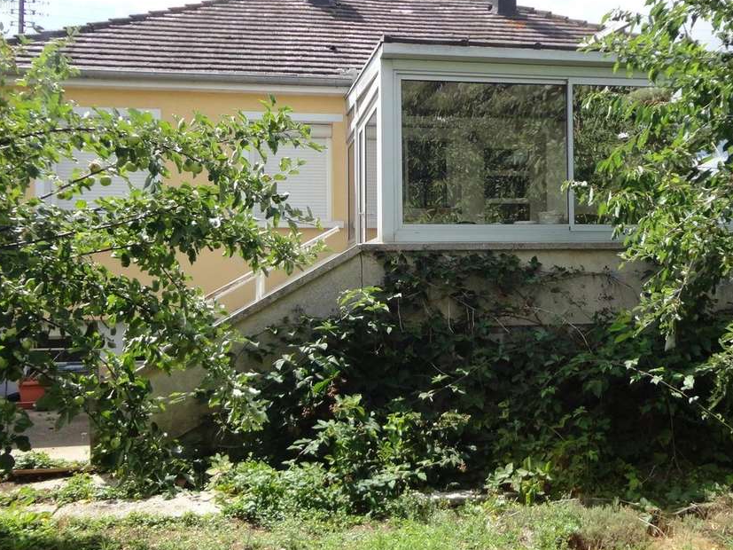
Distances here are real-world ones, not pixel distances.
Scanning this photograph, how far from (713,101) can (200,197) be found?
10.1 feet

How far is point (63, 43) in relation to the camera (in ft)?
15.5

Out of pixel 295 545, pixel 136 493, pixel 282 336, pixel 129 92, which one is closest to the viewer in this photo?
pixel 295 545

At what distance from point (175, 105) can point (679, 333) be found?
7924 millimetres

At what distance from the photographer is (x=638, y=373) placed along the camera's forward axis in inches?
236

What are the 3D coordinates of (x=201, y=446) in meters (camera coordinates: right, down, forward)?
(-1.49, 1.55, 7.10)

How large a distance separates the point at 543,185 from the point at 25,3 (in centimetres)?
2929

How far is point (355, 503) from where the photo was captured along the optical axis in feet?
18.3

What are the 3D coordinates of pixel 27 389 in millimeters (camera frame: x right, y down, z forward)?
(-4597, 1559, 10764)

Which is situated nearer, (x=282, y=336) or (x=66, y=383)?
(x=66, y=383)

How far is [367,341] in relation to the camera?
23.1 ft

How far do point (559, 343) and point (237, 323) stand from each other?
300cm

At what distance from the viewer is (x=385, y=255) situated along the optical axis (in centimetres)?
766

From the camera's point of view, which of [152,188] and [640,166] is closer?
[152,188]

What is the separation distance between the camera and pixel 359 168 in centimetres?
1028

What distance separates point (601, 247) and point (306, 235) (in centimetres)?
503

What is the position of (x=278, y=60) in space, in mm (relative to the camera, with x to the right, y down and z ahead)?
(-1356, -3320, 12131)

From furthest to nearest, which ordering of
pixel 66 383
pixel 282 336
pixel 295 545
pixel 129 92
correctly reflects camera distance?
pixel 129 92 → pixel 282 336 → pixel 295 545 → pixel 66 383

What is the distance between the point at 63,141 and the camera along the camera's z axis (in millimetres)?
4311

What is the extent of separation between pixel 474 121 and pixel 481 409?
11.0 feet

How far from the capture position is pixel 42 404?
151 inches

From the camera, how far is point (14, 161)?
13.8 feet

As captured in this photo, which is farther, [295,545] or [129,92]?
[129,92]
